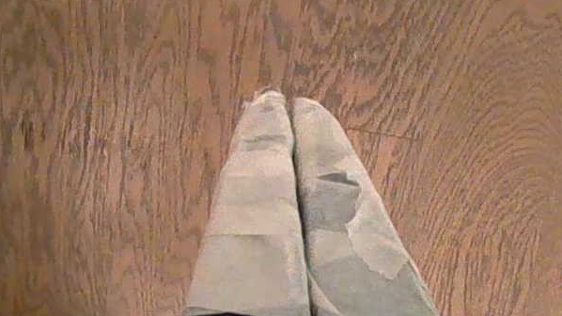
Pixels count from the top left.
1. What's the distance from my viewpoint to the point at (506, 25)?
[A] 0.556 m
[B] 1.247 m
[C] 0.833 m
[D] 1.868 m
A
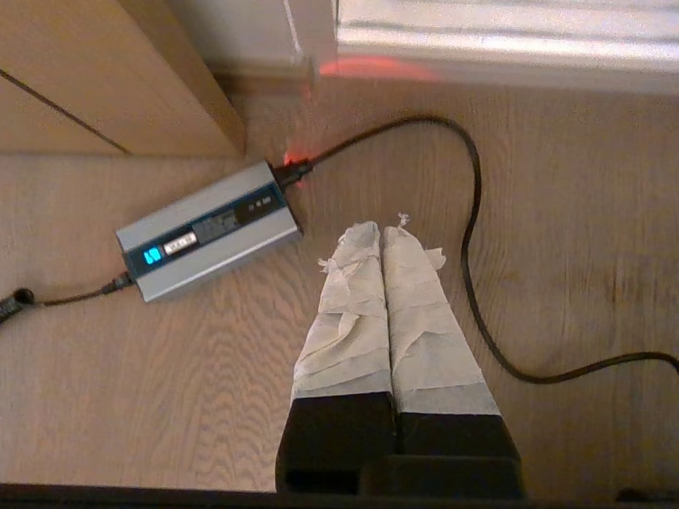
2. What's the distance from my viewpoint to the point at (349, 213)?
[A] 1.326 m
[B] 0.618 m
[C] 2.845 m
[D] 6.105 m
B
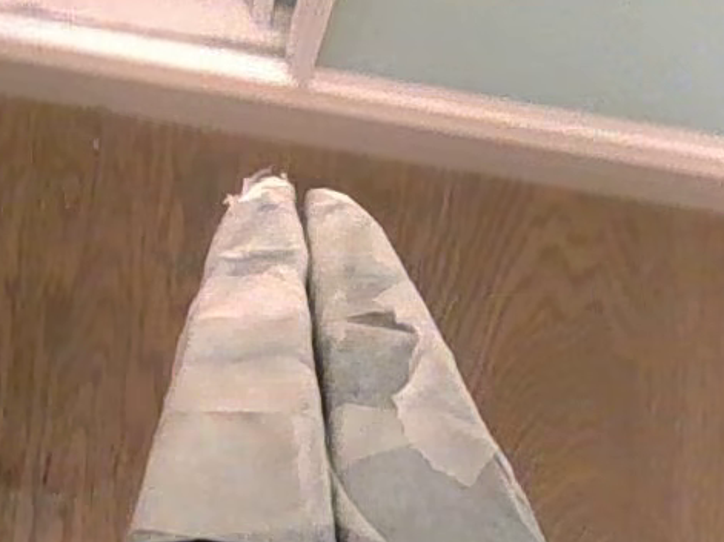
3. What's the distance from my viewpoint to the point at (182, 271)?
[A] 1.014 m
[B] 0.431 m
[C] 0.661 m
C
